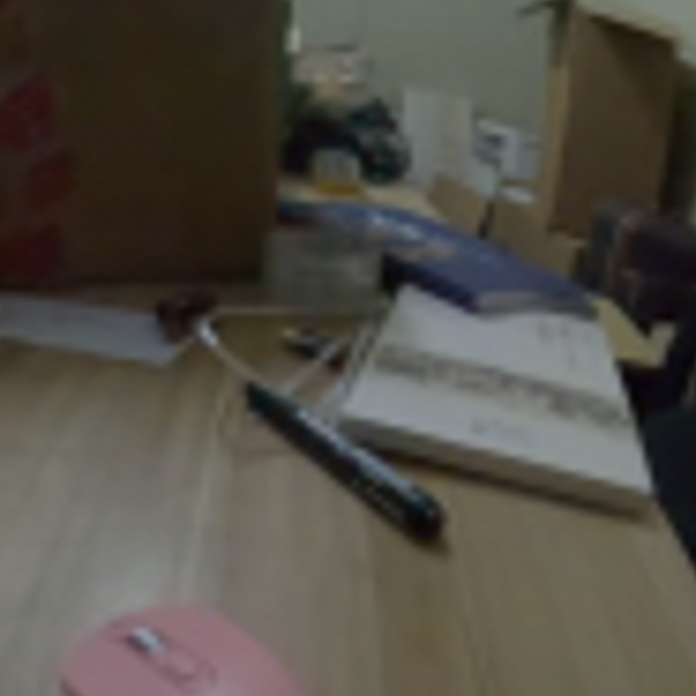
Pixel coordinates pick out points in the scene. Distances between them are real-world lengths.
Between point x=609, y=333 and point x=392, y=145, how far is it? about 65.0 cm
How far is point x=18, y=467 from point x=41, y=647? about 12.4 cm
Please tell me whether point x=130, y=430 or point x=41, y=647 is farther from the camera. point x=130, y=430
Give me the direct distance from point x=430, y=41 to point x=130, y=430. about 360.3 cm
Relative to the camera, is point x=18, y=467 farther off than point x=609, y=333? nope
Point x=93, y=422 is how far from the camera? about 34.4 cm
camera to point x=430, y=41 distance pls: about 339.8 cm
